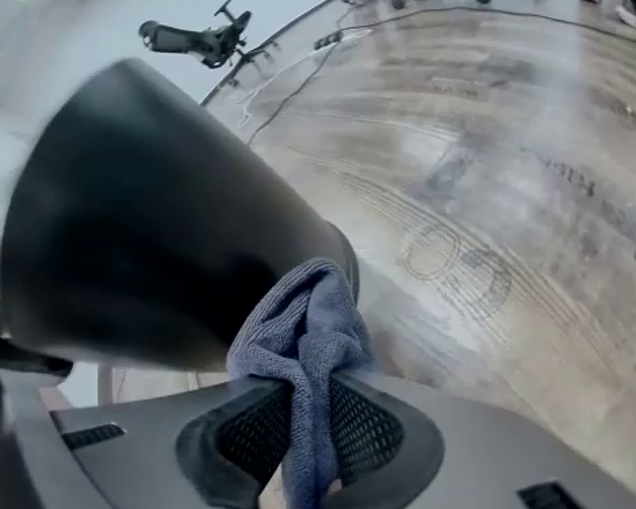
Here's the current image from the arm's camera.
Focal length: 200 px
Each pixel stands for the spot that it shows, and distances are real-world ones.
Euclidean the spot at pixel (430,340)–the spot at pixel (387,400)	13 centimeters
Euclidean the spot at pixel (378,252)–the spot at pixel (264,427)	20 centimeters
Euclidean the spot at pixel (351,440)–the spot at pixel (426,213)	22 centimeters
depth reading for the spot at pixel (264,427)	7 centimeters
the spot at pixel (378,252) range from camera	23 centimeters
